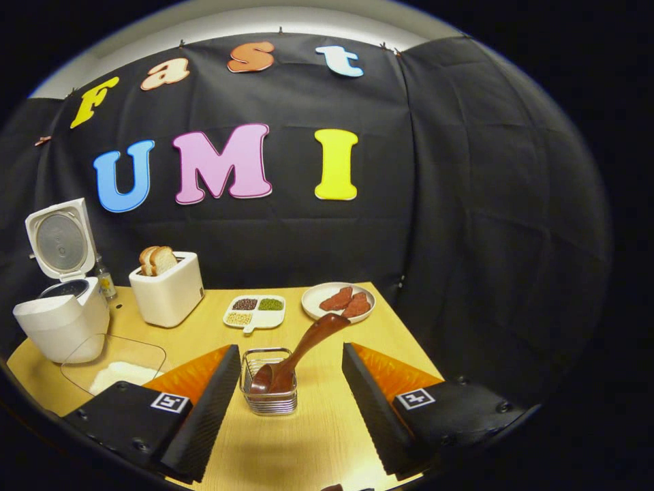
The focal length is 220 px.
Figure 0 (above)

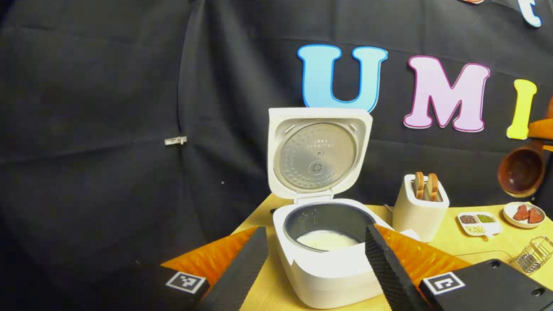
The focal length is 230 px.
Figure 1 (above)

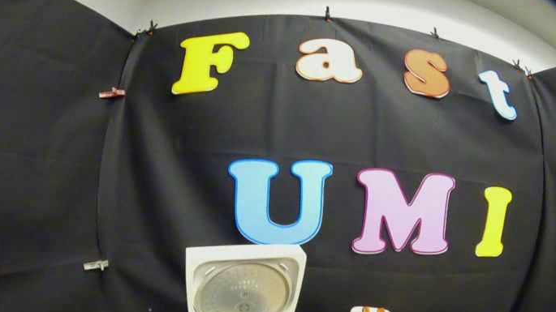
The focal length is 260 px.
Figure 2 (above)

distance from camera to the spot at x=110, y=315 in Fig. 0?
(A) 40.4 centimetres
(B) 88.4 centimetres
A
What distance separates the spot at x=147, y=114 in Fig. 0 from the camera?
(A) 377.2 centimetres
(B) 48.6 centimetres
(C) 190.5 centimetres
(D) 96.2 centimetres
B
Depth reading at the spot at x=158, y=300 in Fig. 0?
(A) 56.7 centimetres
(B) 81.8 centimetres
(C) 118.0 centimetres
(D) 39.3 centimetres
D
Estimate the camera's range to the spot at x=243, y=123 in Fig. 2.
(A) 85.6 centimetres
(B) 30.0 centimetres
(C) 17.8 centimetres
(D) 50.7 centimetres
A
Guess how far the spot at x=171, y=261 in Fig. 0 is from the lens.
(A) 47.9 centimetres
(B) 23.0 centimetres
A
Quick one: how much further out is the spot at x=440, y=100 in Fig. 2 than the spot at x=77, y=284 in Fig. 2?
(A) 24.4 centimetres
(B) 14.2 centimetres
A
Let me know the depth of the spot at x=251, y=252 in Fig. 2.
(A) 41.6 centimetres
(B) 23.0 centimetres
A
